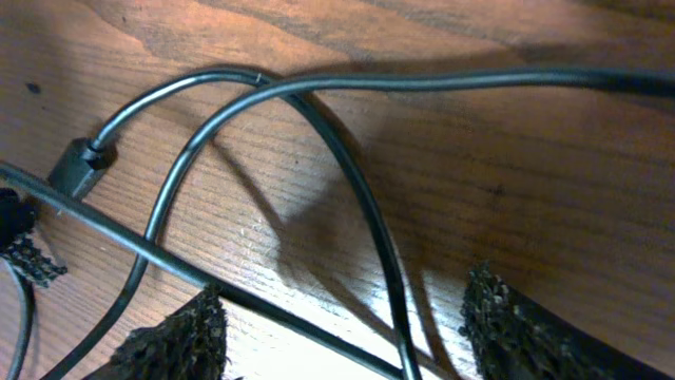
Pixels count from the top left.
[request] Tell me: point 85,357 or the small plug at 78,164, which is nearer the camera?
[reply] The small plug at 78,164.
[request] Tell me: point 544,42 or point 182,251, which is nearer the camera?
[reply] Point 544,42.
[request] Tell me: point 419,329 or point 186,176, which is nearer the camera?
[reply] Point 419,329.
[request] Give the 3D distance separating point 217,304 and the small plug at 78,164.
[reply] 8.8 centimetres.
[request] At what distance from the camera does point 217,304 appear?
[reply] 9.4 centimetres.
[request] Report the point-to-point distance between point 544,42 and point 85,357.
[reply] 21.6 centimetres.
